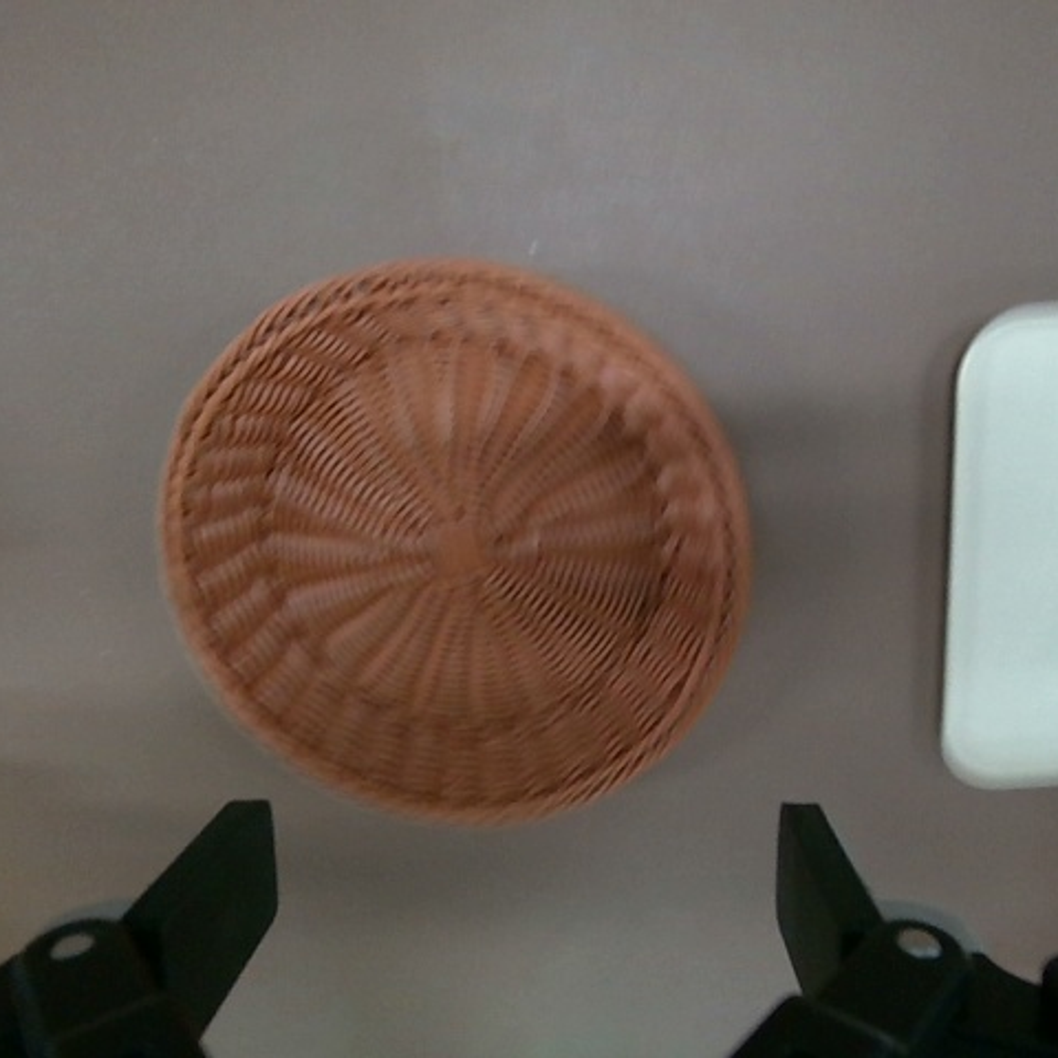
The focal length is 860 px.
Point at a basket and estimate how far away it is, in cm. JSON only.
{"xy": [455, 512], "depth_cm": 45.6}
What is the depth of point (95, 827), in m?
0.54
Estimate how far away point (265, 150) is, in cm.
42.0
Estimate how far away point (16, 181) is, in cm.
42.8
